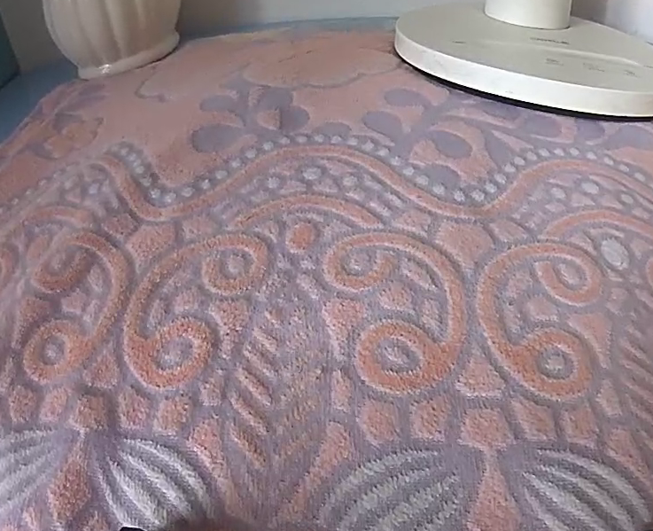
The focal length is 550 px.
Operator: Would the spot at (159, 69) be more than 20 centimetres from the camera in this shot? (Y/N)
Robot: Y
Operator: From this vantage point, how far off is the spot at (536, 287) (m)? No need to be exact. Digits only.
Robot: 0.15
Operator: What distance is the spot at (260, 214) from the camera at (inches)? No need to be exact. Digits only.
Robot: 7
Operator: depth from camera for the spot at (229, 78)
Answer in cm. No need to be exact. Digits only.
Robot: 26
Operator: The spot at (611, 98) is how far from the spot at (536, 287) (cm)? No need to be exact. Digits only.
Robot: 11
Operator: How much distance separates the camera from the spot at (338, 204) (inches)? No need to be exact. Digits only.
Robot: 7
